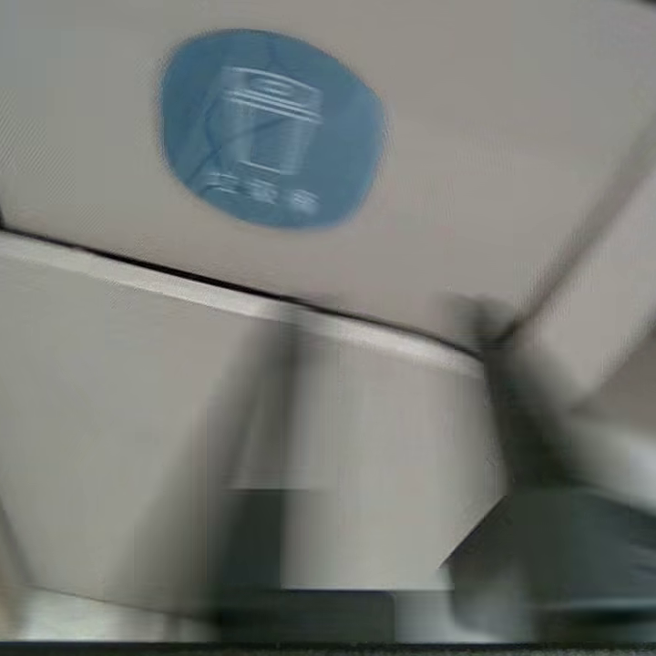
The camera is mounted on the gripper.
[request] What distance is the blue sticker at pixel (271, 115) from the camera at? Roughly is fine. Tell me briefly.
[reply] Along the camera's viewing axis, the blue sticker at pixel (271, 115) is 0.25 metres out.
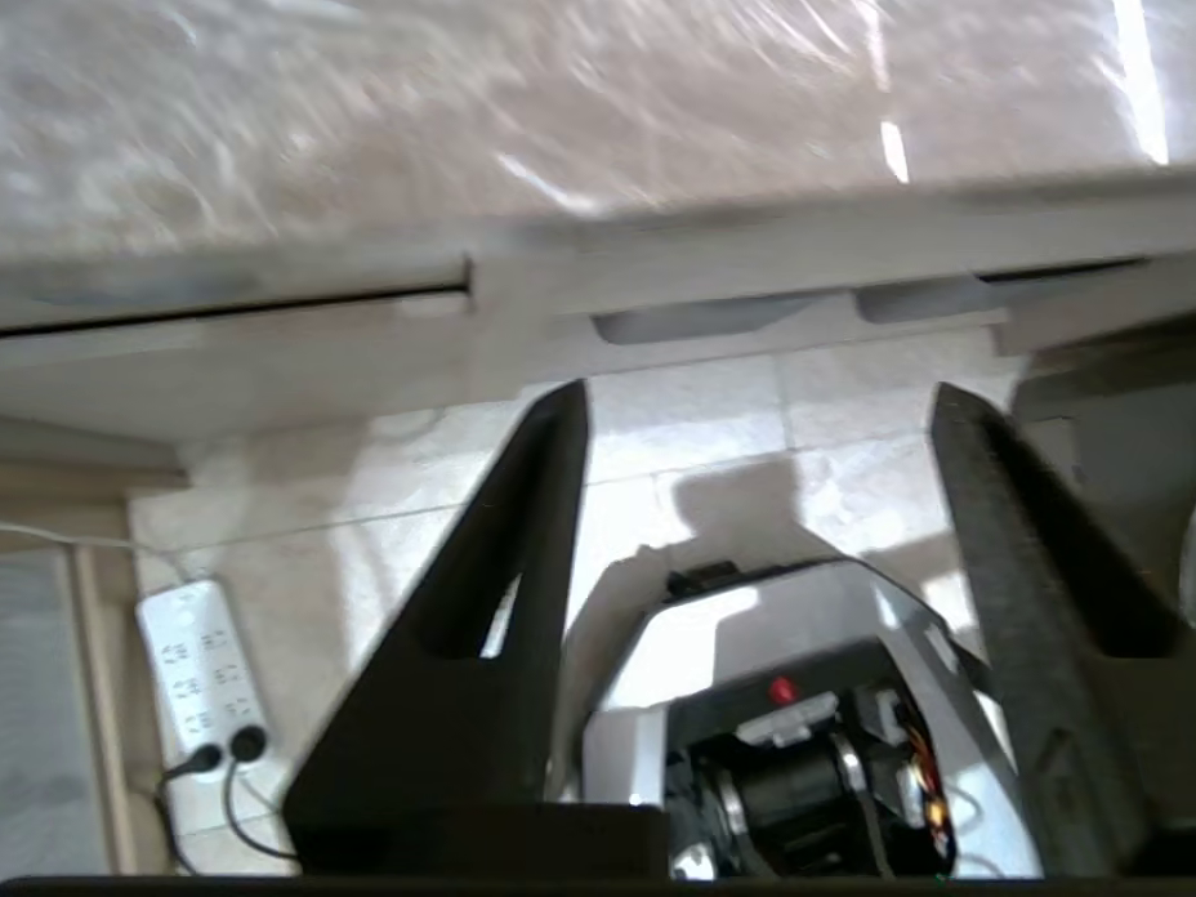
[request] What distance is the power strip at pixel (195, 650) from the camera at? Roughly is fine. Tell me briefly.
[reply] Along the camera's viewing axis, the power strip at pixel (195, 650) is 1.00 metres out.
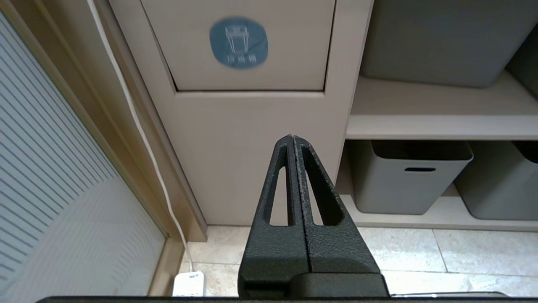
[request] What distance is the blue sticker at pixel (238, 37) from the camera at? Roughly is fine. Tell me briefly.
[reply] Along the camera's viewing axis, the blue sticker at pixel (238, 37) is 0.46 metres out.
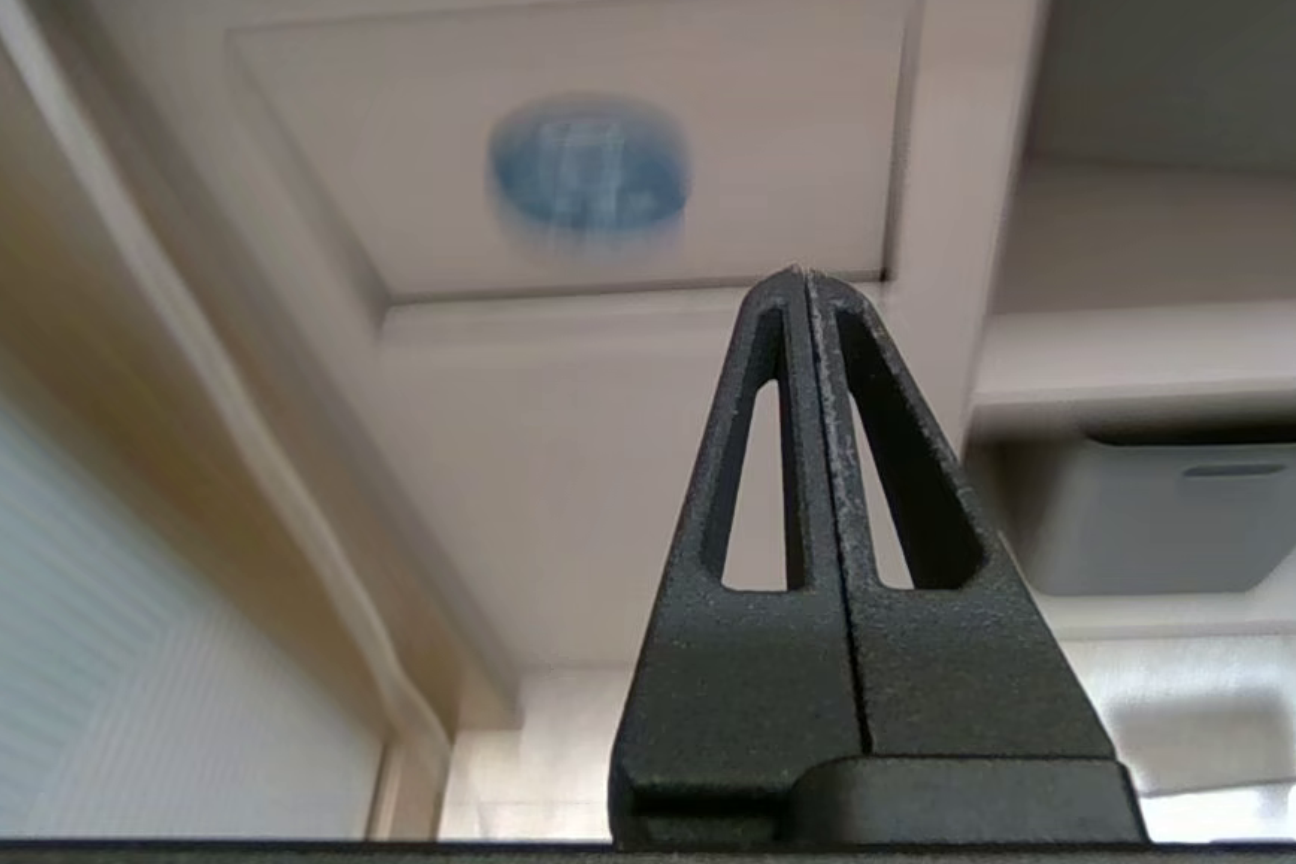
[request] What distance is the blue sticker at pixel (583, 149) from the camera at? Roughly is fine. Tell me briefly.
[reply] Along the camera's viewing axis, the blue sticker at pixel (583, 149) is 0.49 metres out.
